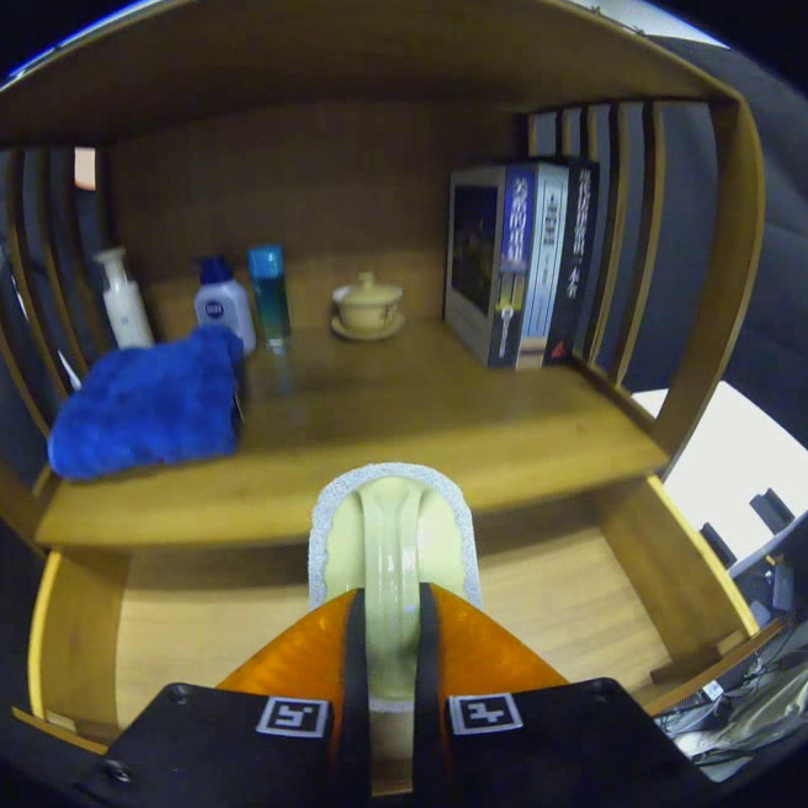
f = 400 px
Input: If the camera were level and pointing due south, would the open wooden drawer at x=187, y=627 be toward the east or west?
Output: East
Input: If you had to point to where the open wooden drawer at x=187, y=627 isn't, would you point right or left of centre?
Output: Right
